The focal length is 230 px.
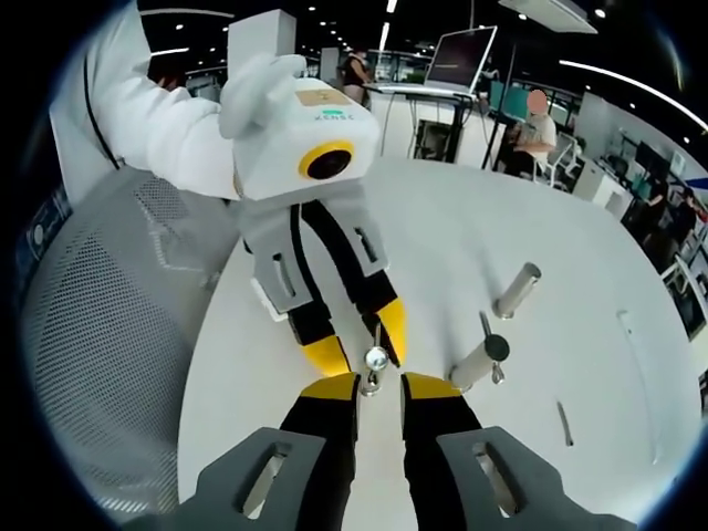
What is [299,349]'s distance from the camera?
18.1cm

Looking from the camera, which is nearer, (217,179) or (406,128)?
(217,179)

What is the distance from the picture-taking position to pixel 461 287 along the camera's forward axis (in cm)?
23.8

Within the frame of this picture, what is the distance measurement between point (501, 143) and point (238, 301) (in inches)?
93.99

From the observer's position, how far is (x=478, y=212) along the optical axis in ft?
1.14

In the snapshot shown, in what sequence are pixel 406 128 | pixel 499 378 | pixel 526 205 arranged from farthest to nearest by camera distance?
1. pixel 406 128
2. pixel 526 205
3. pixel 499 378

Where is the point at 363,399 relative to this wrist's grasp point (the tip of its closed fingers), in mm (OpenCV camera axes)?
(-7, 34, 31)

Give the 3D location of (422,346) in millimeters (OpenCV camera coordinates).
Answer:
(46, 64, 190)

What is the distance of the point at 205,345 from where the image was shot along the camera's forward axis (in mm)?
170

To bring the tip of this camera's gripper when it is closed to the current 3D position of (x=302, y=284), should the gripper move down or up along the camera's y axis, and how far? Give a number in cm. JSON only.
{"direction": "up", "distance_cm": 5.4}

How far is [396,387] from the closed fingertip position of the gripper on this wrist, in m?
0.05

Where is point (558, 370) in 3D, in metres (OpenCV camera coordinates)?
(0.195, 0.102, 0.167)

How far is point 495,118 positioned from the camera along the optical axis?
1331 mm

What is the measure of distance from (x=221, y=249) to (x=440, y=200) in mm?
330

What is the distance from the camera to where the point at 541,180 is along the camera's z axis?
1.68 meters

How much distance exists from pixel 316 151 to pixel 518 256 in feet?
0.99

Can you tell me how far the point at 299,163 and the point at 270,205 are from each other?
0.122 ft

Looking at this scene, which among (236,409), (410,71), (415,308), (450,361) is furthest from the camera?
(410,71)

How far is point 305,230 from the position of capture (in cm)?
28.6

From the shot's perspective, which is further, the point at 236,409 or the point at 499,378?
the point at 236,409

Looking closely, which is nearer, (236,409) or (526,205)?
(236,409)

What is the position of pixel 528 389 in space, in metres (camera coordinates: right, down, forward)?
(0.146, 0.108, 0.157)

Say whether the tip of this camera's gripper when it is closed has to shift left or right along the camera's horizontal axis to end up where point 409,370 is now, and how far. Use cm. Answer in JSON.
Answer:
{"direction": "right", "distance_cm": 3.0}

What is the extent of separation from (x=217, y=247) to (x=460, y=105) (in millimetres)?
791

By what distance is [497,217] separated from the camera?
0.34 metres

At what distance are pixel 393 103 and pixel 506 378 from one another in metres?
1.91

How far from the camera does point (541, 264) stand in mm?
273
